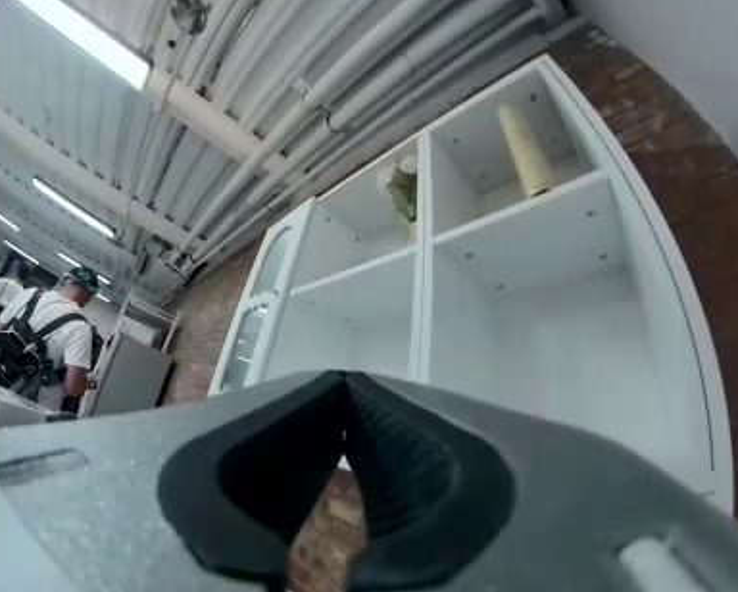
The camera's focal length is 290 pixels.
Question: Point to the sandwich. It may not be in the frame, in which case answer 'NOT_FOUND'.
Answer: NOT_FOUND

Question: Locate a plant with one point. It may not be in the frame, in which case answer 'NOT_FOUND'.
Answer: 400,189

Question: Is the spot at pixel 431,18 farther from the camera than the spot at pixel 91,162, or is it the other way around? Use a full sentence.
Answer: When the spot at pixel 431,18 and the spot at pixel 91,162 are compared by camera distance, the farther is the spot at pixel 91,162.

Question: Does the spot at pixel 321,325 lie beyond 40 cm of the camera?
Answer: Yes

